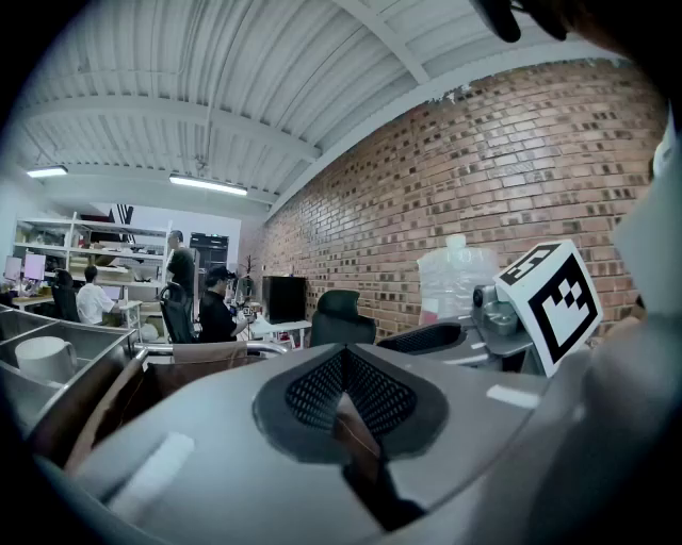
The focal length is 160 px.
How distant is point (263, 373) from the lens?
0.212 ft

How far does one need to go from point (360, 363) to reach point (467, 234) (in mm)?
1245

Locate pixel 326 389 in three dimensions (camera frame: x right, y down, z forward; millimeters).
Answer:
(-9, 73, 78)

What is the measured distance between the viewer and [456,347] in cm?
10.3

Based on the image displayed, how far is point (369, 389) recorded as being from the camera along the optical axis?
74 millimetres

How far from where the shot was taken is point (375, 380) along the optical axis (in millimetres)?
71

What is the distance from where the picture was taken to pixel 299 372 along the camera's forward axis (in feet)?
0.220

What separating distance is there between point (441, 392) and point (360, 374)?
0.047 metres

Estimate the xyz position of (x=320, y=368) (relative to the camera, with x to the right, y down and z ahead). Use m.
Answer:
(-0.011, 0.056, 0.075)

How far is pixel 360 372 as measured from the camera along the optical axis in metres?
0.083

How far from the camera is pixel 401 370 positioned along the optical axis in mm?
67

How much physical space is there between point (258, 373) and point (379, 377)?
6.0 centimetres

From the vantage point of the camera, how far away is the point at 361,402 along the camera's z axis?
78 mm

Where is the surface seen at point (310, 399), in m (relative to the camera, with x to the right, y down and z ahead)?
(-0.016, 0.070, 0.066)

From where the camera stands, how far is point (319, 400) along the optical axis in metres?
0.071
